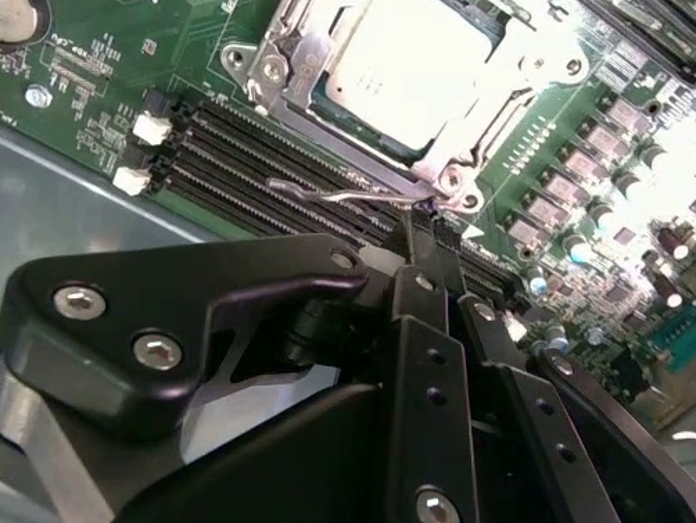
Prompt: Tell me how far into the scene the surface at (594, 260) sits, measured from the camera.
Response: 20.9 centimeters

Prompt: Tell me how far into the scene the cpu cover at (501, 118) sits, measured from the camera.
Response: 17.8 centimeters

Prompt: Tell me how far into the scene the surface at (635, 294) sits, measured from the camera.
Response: 21.5 centimeters

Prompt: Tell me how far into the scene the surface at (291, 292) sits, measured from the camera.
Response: 9.8 centimeters

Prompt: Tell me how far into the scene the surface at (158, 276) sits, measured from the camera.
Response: 8.4 centimeters

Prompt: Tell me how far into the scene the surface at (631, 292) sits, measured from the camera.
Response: 21.5 centimeters

